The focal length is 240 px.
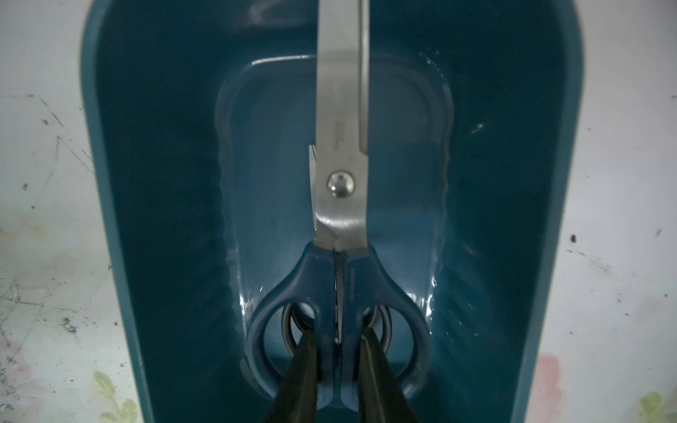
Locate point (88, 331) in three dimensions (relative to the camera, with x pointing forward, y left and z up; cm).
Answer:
(18.3, 19.0, -9.0)

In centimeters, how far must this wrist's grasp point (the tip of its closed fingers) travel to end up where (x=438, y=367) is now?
9.9

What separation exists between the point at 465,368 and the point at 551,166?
0.349 ft

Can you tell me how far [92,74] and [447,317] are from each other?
0.20m

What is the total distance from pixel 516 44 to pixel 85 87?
0.495 feet

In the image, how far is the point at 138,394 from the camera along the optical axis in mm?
108

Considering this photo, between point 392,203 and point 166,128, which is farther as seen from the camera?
point 392,203

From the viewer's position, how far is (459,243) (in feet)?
0.44

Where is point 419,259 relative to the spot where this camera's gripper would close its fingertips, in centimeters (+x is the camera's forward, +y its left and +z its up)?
(5.8, -5.4, 1.9)

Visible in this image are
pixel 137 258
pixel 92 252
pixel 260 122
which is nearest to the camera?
pixel 137 258

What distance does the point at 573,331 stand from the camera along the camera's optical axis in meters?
0.16

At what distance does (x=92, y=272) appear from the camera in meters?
0.17

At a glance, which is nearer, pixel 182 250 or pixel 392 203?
pixel 182 250

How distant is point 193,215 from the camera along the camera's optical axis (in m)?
0.13

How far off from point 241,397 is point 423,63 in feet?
0.73

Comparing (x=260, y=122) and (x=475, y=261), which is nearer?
(x=475, y=261)

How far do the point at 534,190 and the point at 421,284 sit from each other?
8.9cm

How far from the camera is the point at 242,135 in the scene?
0.14m

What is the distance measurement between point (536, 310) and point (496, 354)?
3.1 centimetres

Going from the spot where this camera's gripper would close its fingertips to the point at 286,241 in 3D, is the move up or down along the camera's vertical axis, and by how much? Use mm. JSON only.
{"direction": "up", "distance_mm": 29}

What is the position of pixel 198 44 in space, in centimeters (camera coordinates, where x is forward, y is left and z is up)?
(10.7, 6.2, 6.9)

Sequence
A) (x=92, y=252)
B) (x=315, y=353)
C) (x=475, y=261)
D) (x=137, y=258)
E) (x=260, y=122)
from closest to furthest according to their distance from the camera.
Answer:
(x=315, y=353), (x=137, y=258), (x=475, y=261), (x=260, y=122), (x=92, y=252)

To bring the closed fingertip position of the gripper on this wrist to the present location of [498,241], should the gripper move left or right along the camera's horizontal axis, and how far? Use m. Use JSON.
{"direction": "right", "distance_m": 0.072}

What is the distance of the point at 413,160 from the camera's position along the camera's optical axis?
5.60 inches

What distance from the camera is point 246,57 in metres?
0.13

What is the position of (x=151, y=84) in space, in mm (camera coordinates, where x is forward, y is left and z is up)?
(98, 77, 47)

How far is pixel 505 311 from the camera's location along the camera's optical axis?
0.10 meters
